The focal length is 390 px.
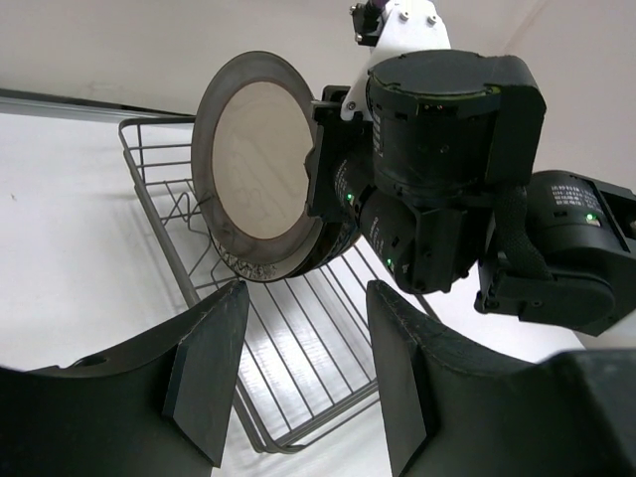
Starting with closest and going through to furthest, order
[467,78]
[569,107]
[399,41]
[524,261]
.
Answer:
1. [467,78]
2. [524,261]
3. [399,41]
4. [569,107]

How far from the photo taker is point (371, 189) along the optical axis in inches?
9.52

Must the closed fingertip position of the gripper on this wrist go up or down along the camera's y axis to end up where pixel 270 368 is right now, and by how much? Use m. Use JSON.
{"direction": "down", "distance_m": 0.128}

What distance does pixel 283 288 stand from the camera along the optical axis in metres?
0.530

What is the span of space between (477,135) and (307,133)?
0.789 feet

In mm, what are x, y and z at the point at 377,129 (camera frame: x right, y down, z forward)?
(27, -54, 183)

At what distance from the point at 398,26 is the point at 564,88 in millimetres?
732

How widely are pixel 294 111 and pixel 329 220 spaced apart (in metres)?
0.141

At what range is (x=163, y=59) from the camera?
1.929ft

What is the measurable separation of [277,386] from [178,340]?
382 millimetres

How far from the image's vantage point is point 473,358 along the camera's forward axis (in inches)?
2.83

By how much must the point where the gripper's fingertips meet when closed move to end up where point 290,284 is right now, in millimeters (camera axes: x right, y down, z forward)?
(-36, 40, 391)

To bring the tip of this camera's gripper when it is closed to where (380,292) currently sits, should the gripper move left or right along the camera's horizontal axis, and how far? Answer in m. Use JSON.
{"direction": "right", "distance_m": 0.025}

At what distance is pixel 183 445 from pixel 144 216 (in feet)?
1.587

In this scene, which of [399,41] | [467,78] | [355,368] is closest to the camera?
[467,78]

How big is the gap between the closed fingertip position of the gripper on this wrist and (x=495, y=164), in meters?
0.102

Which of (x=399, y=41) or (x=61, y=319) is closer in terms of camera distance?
(x=399, y=41)

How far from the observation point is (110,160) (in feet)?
1.788

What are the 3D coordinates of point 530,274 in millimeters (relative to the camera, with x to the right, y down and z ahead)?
(100, 15, 184)

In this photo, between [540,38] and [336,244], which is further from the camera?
[540,38]

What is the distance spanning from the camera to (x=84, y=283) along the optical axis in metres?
0.427

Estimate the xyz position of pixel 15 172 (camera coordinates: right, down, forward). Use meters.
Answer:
(-0.376, -0.088, 0.474)

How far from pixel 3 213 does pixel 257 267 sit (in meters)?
0.294

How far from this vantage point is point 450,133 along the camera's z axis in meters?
0.163

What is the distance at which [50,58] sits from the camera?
1.734 feet

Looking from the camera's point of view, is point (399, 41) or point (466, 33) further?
point (466, 33)

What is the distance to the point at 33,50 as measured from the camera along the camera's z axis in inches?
20.24
